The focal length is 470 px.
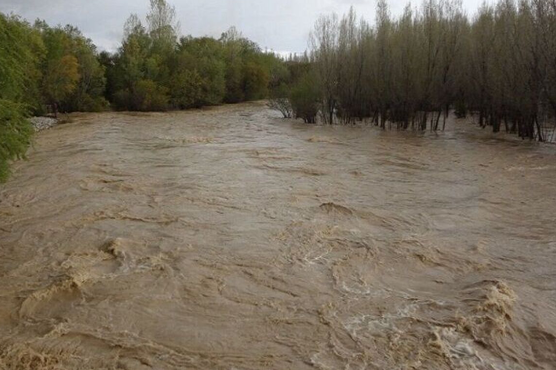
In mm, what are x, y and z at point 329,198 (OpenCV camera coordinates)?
(1274, 333, 11795)

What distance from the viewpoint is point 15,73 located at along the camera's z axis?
9222mm

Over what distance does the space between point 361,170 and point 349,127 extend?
1350 centimetres

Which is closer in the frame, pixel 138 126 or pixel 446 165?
pixel 446 165

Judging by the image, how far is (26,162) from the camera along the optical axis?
641 inches

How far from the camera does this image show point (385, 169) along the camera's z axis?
1600 cm

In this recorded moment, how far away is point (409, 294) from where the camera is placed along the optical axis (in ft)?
21.7

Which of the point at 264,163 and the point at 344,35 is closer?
the point at 264,163

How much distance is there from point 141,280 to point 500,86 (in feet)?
65.7

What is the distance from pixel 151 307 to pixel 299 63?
36556 mm

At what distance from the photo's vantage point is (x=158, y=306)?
20.9ft

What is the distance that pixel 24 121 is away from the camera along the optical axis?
31.1 ft

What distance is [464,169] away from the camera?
15818 millimetres

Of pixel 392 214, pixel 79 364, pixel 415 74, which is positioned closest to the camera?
pixel 79 364

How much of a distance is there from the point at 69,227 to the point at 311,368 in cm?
638

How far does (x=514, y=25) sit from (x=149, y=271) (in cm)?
2003

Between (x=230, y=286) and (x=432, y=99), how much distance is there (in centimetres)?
2195

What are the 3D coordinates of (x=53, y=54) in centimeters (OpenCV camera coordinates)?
(-1507, -876, 3173)

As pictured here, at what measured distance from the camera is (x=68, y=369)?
5.04 meters

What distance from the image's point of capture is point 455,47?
82.0 ft

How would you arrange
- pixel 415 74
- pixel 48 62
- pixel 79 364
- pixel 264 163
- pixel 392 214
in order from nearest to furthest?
pixel 79 364, pixel 392 214, pixel 264 163, pixel 415 74, pixel 48 62

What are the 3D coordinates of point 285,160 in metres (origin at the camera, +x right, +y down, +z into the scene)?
(0.27, -0.88, 17.32)

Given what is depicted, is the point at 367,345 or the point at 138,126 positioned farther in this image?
the point at 138,126
